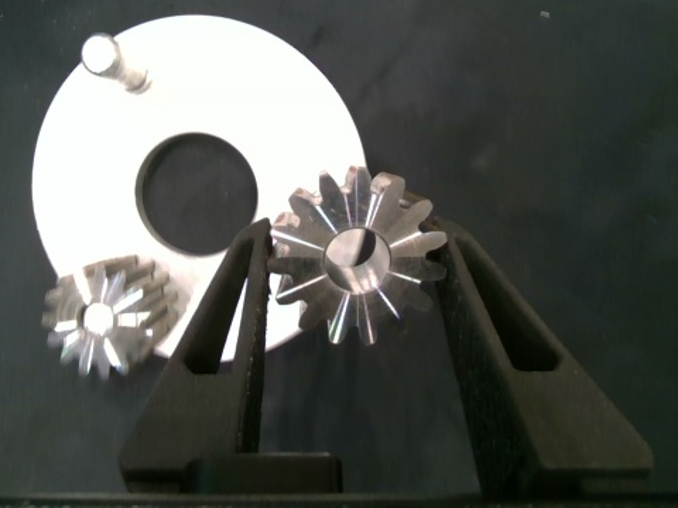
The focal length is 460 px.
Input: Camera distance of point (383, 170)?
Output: roughly 0.186m
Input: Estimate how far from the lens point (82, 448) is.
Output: roughly 0.202m
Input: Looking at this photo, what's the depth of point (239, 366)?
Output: roughly 0.076m
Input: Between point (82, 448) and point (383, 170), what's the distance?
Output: roughly 0.184m
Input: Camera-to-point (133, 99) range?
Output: roughly 0.175m
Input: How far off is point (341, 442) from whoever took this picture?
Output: roughly 0.201m
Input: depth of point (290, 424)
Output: roughly 0.200m
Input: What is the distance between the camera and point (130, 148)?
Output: roughly 0.177m
